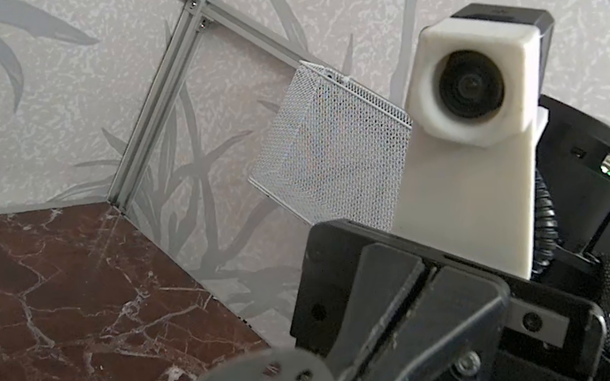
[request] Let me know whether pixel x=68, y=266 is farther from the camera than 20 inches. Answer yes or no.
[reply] Yes
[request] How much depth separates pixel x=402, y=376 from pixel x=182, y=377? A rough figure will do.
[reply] 19 inches
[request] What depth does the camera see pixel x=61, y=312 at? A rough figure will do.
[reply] 23 inches
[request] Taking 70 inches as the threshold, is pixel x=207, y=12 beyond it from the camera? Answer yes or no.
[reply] No
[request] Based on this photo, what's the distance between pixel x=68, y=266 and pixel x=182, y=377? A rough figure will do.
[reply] 8 inches
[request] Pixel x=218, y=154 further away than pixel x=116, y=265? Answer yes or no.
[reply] Yes
